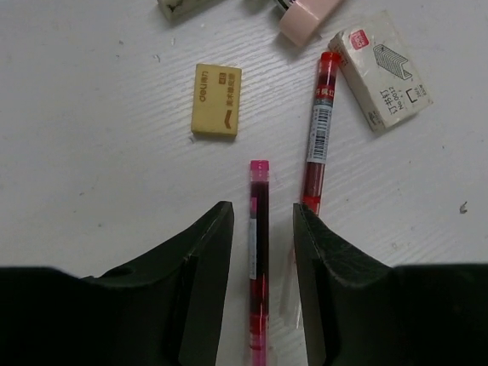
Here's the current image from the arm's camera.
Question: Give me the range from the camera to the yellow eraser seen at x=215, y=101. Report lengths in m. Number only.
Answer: 0.157

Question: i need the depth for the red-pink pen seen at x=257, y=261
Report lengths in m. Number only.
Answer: 0.163

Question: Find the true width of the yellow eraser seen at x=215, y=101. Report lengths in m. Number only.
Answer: 0.021

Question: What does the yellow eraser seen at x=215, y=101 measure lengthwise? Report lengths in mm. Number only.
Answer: 34

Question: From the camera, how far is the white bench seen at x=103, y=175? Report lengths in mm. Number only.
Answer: 160

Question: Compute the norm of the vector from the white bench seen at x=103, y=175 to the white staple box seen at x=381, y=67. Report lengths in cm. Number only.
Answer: 14.7

